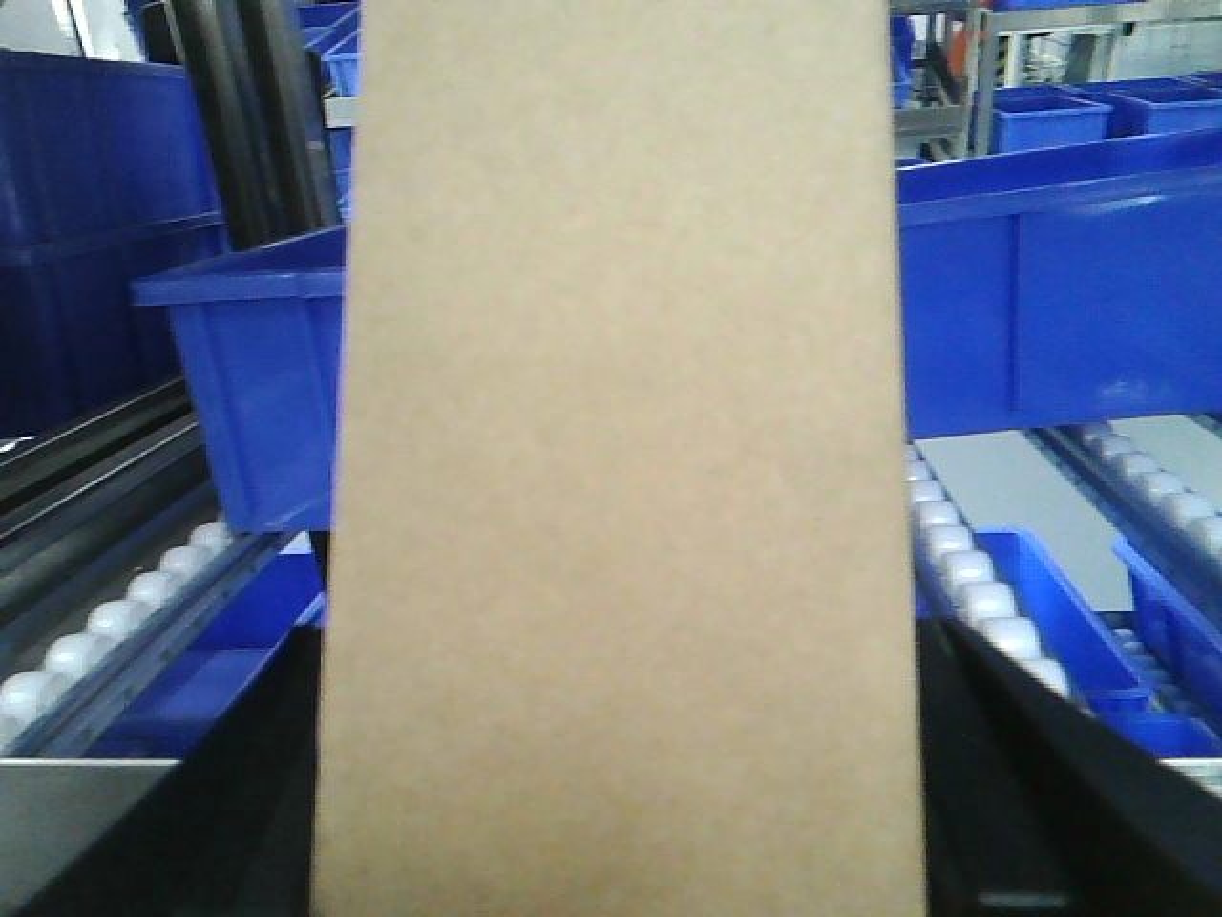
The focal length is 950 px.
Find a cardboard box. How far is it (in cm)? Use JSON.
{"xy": [621, 440], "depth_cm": 7.9}
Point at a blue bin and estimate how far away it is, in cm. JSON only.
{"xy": [1070, 287], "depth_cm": 60.3}
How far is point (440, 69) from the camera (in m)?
0.082
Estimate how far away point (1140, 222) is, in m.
0.583
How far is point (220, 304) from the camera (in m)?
0.577
